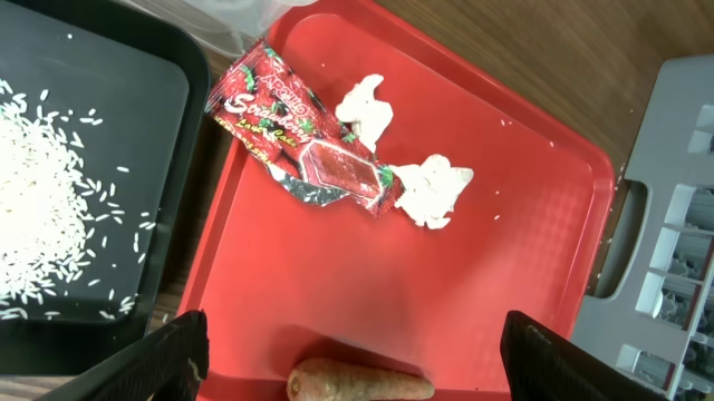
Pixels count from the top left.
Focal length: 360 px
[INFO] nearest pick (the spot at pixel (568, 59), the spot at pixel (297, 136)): spot at pixel (297, 136)
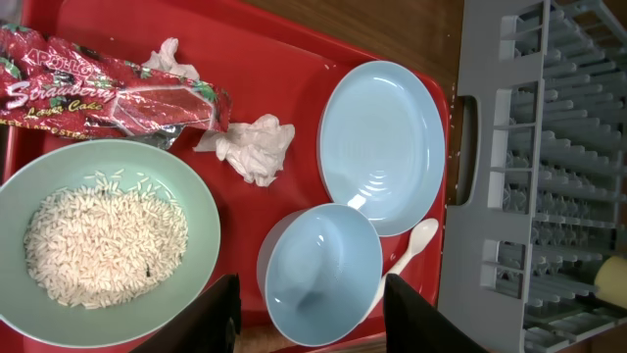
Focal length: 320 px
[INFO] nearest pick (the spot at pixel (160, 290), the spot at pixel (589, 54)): spot at pixel (160, 290)
